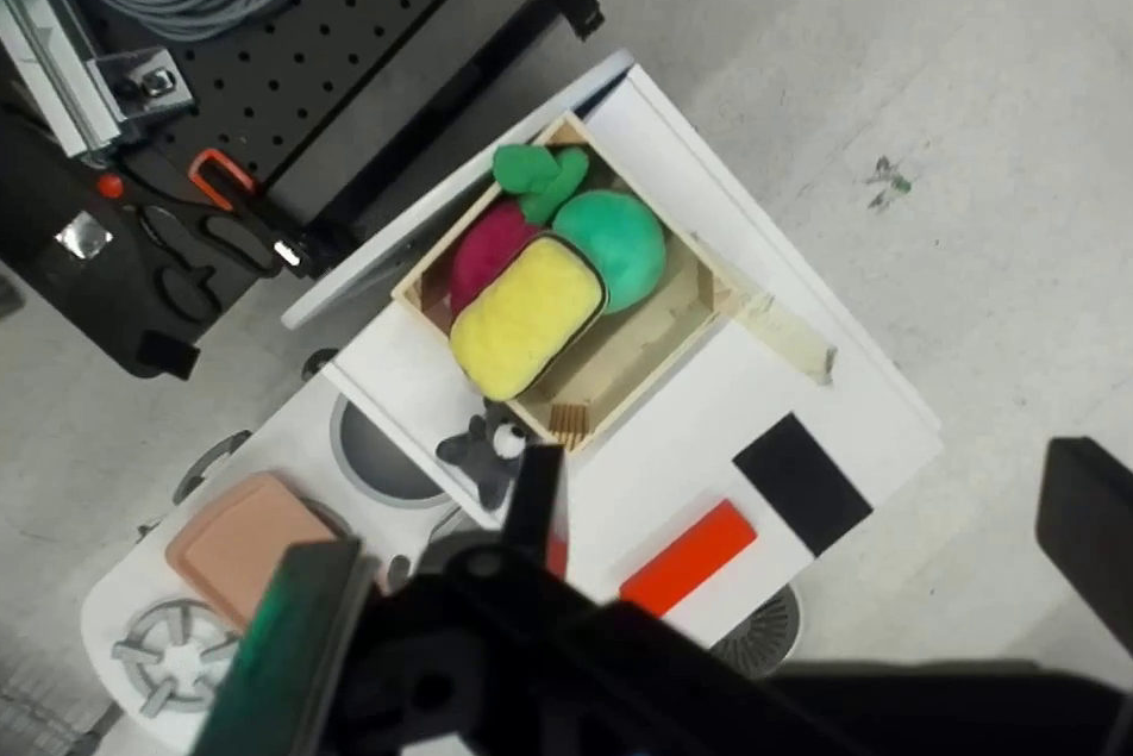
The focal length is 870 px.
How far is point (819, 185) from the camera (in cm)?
129.4
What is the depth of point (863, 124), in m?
1.282
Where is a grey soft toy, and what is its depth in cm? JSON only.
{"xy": [486, 451], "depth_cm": 50.0}
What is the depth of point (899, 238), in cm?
131.7
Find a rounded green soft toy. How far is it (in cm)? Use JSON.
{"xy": [607, 223], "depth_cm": 44.0}
